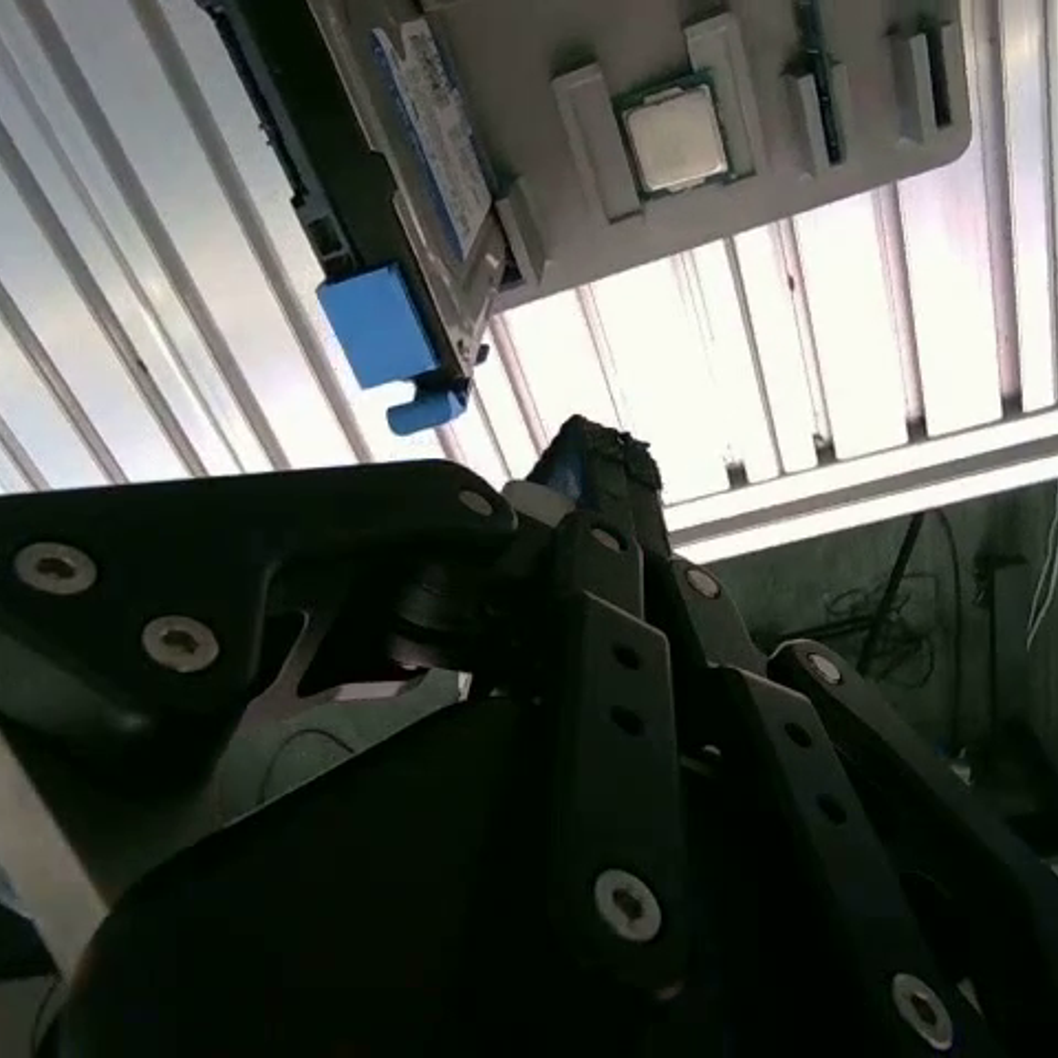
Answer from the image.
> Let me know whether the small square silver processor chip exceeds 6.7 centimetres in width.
No.
